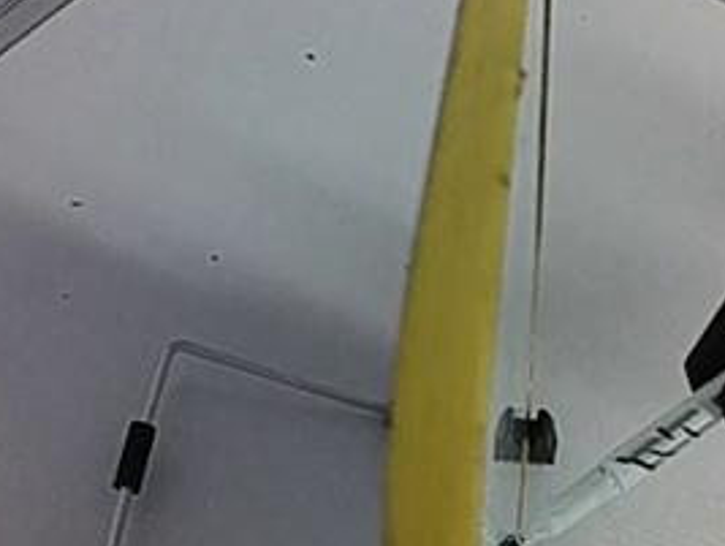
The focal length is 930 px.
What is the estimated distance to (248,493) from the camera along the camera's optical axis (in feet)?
1.19

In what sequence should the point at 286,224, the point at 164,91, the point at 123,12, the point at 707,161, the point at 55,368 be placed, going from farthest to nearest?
the point at 707,161, the point at 123,12, the point at 164,91, the point at 286,224, the point at 55,368

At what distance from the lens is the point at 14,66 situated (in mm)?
475

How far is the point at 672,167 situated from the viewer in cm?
54.0

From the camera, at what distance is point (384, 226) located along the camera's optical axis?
0.46 m

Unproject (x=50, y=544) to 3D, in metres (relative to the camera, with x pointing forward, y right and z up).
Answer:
(0.332, -0.121, -0.104)

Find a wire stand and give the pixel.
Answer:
[134,460]

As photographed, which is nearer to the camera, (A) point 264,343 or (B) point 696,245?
(A) point 264,343

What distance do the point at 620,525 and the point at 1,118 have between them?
1.185 feet

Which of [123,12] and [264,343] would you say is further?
[123,12]

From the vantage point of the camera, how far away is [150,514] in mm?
349

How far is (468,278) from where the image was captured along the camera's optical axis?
61 millimetres

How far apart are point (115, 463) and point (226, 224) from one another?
134 millimetres

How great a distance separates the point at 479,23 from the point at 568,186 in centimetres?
44.8

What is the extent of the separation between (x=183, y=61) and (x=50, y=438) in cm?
23.6

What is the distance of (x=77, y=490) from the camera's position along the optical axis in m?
0.35

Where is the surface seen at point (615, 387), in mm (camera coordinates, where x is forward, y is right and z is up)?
(432, 121, -56)

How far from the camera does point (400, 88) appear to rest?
0.53 m
